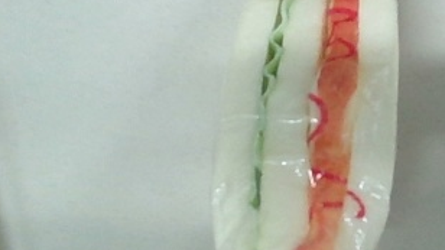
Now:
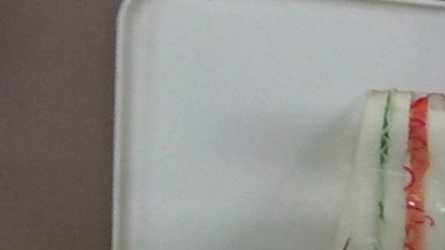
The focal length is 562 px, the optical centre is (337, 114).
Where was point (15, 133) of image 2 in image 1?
out of view
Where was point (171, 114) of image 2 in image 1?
[30, 97]
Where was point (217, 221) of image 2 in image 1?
[131, 241]
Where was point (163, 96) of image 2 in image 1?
[13, 71]
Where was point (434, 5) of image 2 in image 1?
out of view
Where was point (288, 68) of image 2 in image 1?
out of view
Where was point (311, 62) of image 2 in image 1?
out of view
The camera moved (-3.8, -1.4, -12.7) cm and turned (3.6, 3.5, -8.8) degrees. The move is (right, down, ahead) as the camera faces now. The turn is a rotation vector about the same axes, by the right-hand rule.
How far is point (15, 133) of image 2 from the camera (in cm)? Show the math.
In image 1: out of view, so can't triangulate
Depth ≈ 36.8 cm
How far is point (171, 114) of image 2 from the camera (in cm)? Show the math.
In image 1: (30, 97)
Lens distortion: small
With the camera's turn undone = (30, 97) rotated by (-3.6, -3.5, 8.8) degrees = (-11, 81)
Parallax in x = -11 - 171 = -182 px
Pixels from centre = -11 - 337 = -348 px
Depth = (focal length * move right - pixels from centre * move ahead) / parallax = (562 * (-3.8) - (-348) * (-12.7)) / (-182) = (-2135.6 - 4419.6) / (-182) = -6555.2 / (-182) = 36.0 cm
